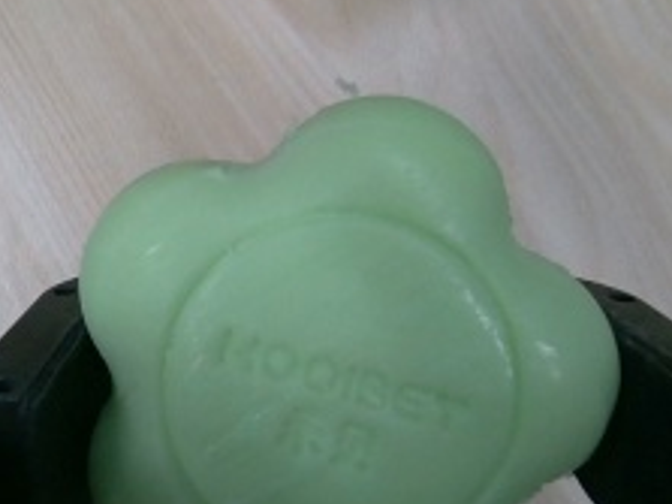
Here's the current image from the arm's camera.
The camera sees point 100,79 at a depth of 169 mm.
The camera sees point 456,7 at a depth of 180 mm.
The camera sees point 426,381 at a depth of 70 mm.
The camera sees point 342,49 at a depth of 175 mm.
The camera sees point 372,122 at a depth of 72 mm.
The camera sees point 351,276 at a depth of 69 mm.
